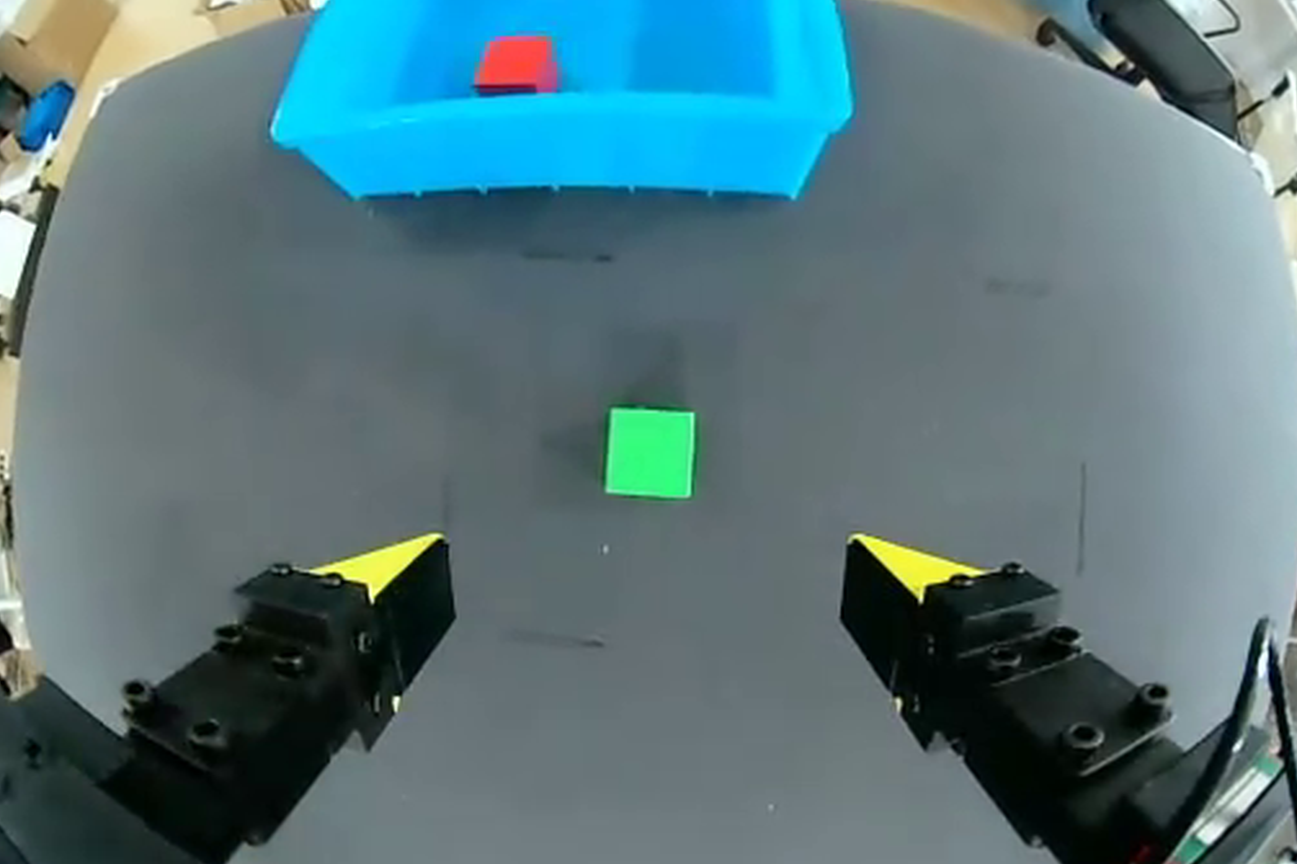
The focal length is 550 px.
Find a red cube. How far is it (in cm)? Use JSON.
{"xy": [516, 63], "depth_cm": 20.9}
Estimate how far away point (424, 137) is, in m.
0.181
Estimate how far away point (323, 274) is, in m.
0.223
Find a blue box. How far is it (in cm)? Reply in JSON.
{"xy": [565, 156], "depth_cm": 20.1}
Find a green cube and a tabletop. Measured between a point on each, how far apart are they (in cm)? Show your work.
Green cube: at (651, 452), depth: about 18.2 cm
Tabletop: at (1037, 398), depth: about 21.4 cm
Offset in the image plane: about 17.9 cm
Depth offset = 21.4 - 18.2 = 3.2 cm
Distance = sqrt(offset in the image plane^2 + depth offset^2) = sqrt(17.9^2 + 3.2^2) = 18.2 cm
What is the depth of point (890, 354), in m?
0.217
